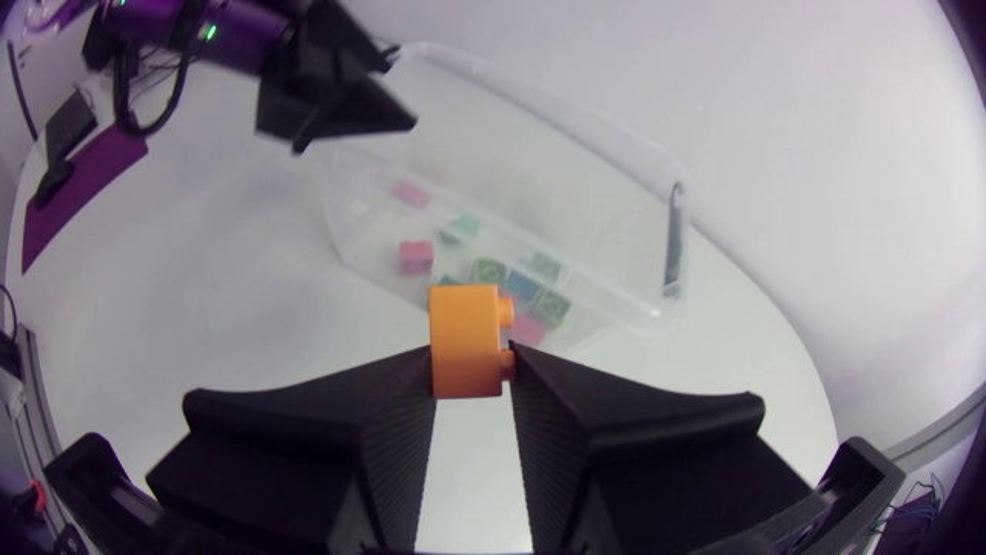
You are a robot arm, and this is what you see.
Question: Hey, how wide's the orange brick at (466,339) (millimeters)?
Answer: Something like 19 mm.

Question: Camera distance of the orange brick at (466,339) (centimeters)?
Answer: Depth: 9 cm.

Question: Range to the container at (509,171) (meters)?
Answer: It's roughly 0.35 m from the lens.

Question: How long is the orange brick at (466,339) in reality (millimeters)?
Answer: 31 mm, roughly.

